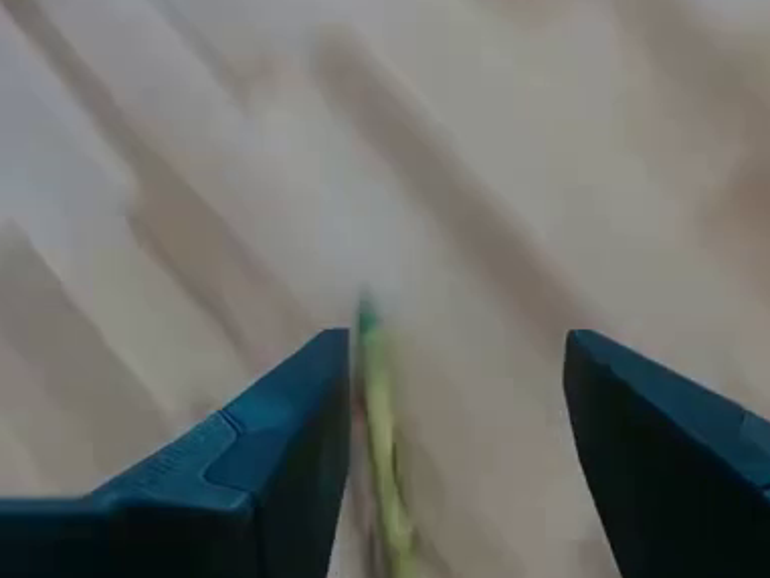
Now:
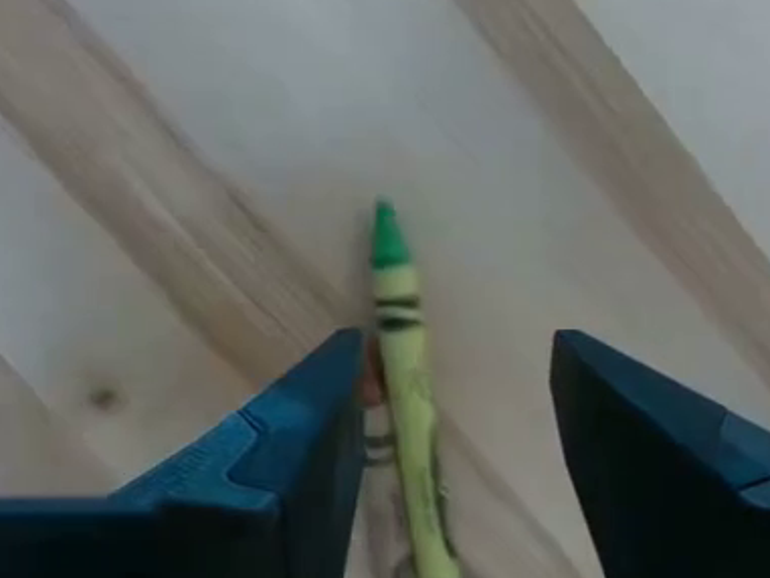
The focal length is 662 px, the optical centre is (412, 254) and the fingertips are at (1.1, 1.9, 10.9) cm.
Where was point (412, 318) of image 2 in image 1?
[383, 362]
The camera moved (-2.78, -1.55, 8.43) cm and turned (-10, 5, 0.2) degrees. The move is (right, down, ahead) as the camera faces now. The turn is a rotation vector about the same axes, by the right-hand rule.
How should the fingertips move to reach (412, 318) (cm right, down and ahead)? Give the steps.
In image 1: (383, 362)
Lens distortion: small
Corrected for the turn = (383, 362) rotated by (10, -5, -0.2) degrees = (326, 246)
Disparity in x = 326 - 412 = -86 px
Pixels from centre = 326 - 412 = -86 px
Depth = (focal length × move right - pixels from centre × move ahead) / disparity = (662 × (-2.78) - (-86) × 8.43) / (-86) = (-1840.36 - (-724.98)) / (-86) = -1115.38 / (-86) = 13.0 cm
Right of the camera = (x - centre x) × depth / focal length = (412 - 412) × 13.0 / 662 = 0.0 cm
Down from the camera = (y - centre y) × depth / focal length = (318 - 254) × 13.0 / 662 = 1.3 cm
Offset = (right, down, depth) - fingertips = (0.0, 1.3, 13.0) - (1.1, 1.9, 10.9) = (-1.1, -0.6, 2.1) cm
Is that point where the fingertips would close? no
